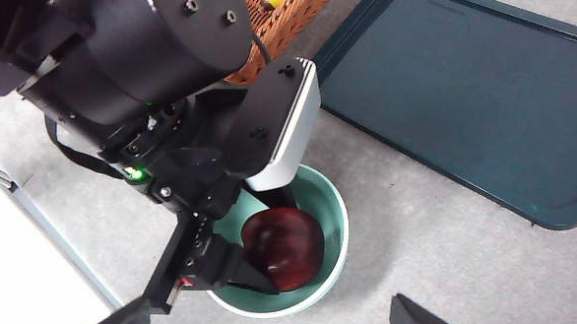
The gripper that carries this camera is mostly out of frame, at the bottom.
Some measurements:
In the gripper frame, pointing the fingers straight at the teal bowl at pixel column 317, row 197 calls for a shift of 3.8 centimetres to the right and 5.1 centimetres down.
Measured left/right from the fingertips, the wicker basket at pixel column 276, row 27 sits 0.5 centimetres to the right.
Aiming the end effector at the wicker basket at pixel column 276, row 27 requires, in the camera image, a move up.
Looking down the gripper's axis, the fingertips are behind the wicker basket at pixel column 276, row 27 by 31.9 centimetres.
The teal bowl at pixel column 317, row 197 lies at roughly 35.3 centimetres from the camera.
